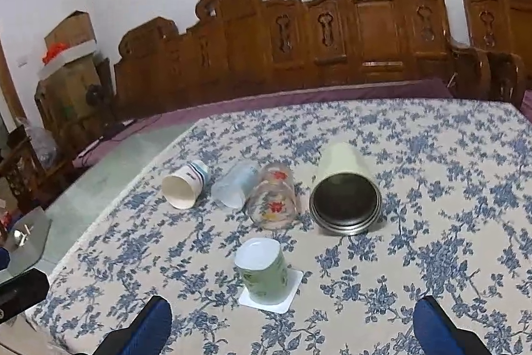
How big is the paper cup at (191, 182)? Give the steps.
Physical size: about 9.7 cm
Endpoints: (166, 200), (209, 171)
Size in the image = sqrt((209 - 166)^2 + (200 - 171)^2) = 52 px
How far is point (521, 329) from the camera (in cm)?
22.1
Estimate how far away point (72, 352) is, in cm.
30.9
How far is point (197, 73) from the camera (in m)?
1.564
